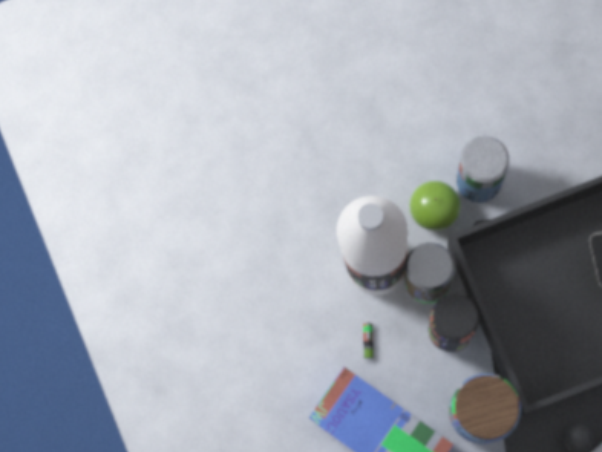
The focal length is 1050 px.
Looking at this photo, what's the depth of the box at (380,431) (m)? Round it.
Answer: 1.4
How far does the camera sit from the bottle at (374,244) (m)? Round it.
Answer: 1.3
Quick check: how far is the box at (380,431) from the bottle at (374,244) (m)? Round it.
Answer: 0.3
Pick the nearer of the surface at (333,396) and the surface at (23,363).
Answer: surface at (333,396)
I need the actual distance from the surface at (333,396) to the surface at (23,363), not the on-screen one. [m] Round it.
Answer: 1.3
Guess how far the surface at (539,273) is from the lens. [m] Round it.
Answer: 1.5
What distance is the surface at (547,250) from the camera at (m)? Round it.
Answer: 1.5
